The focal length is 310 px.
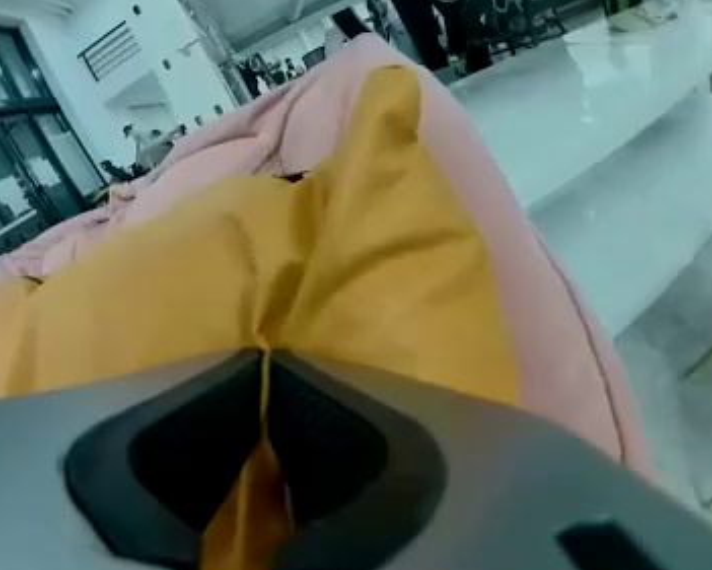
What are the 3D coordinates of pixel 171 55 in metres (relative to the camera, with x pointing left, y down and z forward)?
(0.150, -0.192, 0.177)

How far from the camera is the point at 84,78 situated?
121.49 inches

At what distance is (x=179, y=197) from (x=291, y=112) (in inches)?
4.56

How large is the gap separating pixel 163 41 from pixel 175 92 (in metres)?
0.05

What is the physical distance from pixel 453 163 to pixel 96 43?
6365 millimetres

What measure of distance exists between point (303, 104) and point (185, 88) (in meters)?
0.11

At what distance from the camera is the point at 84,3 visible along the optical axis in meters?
2.32

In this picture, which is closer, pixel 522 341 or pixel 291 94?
pixel 522 341

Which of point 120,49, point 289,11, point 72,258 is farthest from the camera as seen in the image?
point 120,49

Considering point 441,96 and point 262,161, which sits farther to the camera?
point 262,161

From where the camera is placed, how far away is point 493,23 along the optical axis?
88.3 centimetres

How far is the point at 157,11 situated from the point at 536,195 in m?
0.42

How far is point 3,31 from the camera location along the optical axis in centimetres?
154.9

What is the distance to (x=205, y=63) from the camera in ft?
0.63

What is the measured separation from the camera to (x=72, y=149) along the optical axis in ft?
10.55

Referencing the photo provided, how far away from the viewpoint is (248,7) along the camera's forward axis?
0.31 meters

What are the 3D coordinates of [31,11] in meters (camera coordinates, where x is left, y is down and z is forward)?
(5.082, -4.222, 1.746)

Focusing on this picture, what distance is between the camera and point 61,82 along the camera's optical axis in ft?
8.96

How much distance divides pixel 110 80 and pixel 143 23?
590.8 cm

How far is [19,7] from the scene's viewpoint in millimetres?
1499

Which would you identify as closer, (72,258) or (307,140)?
(307,140)

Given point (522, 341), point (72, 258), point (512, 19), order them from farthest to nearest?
point (512, 19) > point (72, 258) > point (522, 341)

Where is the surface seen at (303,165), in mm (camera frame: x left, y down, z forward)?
(35, -85, 206)
